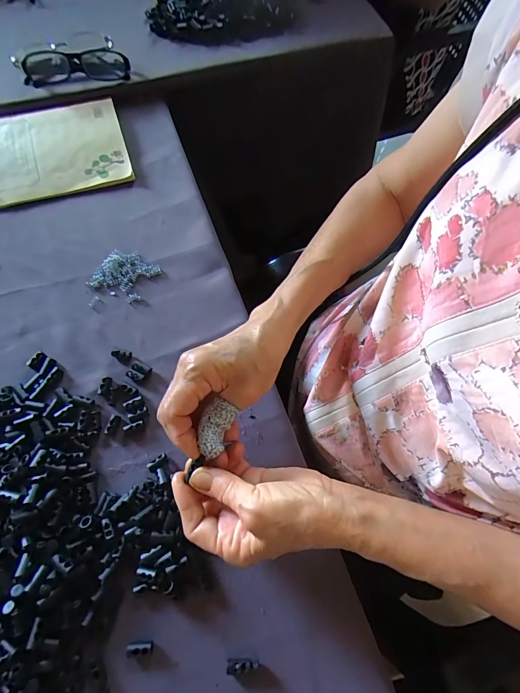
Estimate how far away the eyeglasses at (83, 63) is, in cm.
46.2
